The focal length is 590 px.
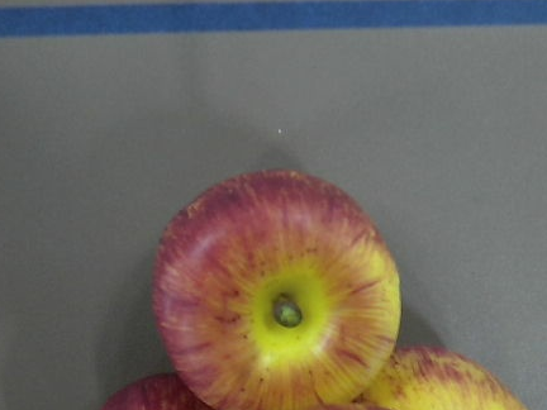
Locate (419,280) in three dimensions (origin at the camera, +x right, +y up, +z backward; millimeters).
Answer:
(49, -25, -196)

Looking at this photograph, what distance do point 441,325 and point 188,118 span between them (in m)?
0.109

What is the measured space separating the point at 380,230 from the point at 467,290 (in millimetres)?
37

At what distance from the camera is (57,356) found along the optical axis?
0.192m

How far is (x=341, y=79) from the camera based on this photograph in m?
0.186

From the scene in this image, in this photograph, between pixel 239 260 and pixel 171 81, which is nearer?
pixel 239 260

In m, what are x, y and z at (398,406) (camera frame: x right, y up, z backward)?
(0.033, -0.053, -0.154)

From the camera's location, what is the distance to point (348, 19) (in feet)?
0.604

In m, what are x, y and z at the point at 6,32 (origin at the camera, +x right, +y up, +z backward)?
(-0.080, 0.052, -0.178)

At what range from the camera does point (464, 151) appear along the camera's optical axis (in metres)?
0.192

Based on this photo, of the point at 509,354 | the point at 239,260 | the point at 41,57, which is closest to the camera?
the point at 239,260

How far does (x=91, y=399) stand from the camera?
194 mm

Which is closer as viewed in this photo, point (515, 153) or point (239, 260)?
point (239, 260)

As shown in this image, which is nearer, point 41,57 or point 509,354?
point 41,57

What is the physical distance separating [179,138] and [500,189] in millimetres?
107

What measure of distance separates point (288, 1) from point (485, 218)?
0.313 ft

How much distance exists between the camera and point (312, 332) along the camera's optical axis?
14.4 centimetres

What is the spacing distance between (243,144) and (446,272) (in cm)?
8.0

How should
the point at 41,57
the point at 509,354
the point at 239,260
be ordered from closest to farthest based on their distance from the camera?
the point at 239,260, the point at 41,57, the point at 509,354

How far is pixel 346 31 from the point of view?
7.27 inches

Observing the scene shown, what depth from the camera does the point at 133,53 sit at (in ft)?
0.596

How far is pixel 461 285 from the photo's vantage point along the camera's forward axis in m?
0.198

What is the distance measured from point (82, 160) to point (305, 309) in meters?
0.088
